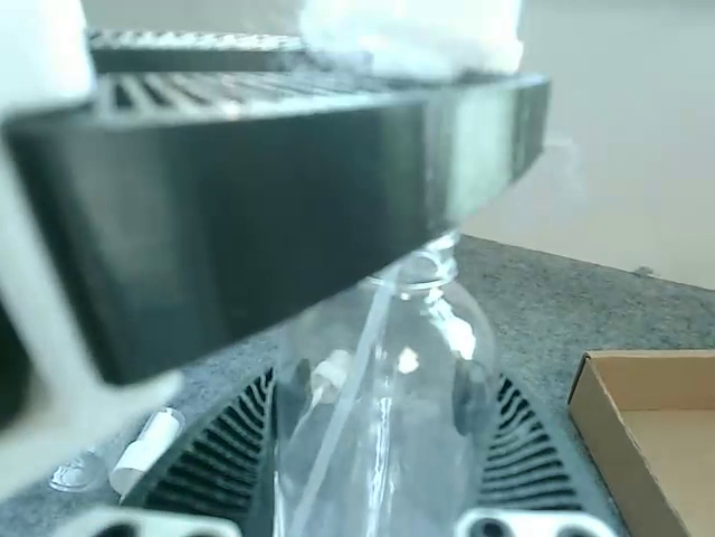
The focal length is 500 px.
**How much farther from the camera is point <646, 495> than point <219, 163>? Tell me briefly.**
Roughly 7 in farther from the camera.

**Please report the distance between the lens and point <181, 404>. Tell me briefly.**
Depth: 11 in.

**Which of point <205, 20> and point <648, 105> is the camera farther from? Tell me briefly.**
Point <205, 20>, by depth.

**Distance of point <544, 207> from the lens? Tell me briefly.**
17 in.

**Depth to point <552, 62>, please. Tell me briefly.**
About 15 in from the camera.

